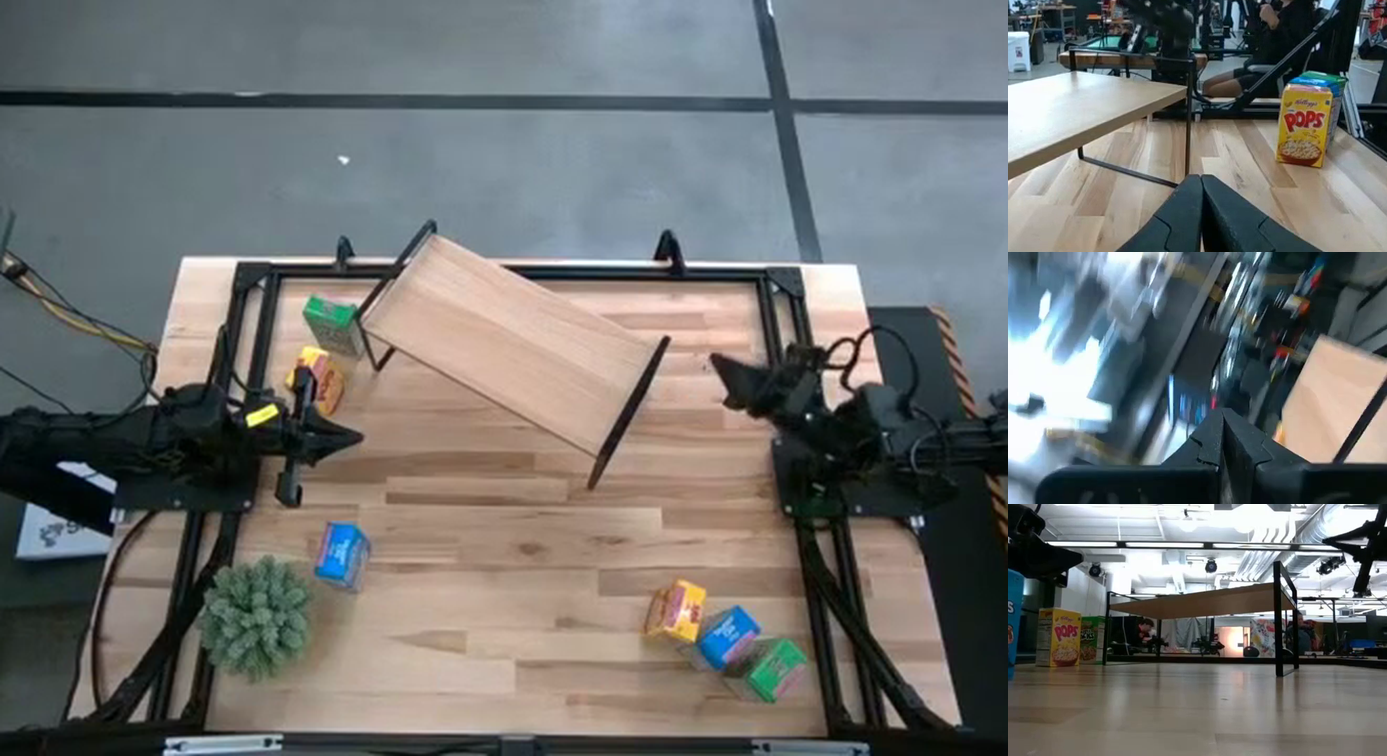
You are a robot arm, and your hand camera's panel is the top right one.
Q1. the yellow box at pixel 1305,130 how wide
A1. Maybe 73 millimetres.

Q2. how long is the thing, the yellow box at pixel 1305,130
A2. around 126 millimetres

